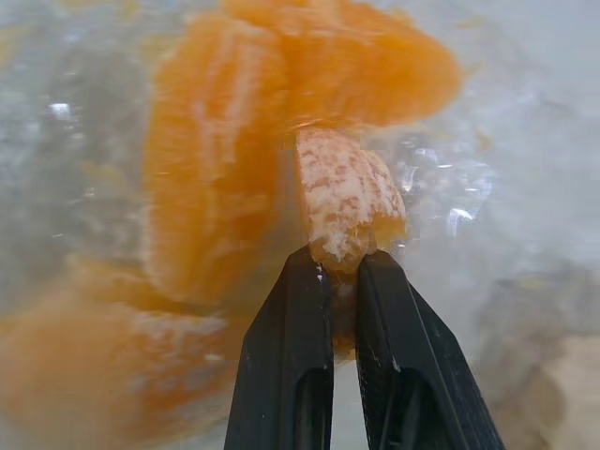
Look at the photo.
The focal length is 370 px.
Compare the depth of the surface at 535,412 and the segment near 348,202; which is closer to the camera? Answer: segment near 348,202
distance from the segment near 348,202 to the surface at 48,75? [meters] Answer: 0.079
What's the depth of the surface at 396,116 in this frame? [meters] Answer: 0.102
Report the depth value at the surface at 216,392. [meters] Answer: 0.084
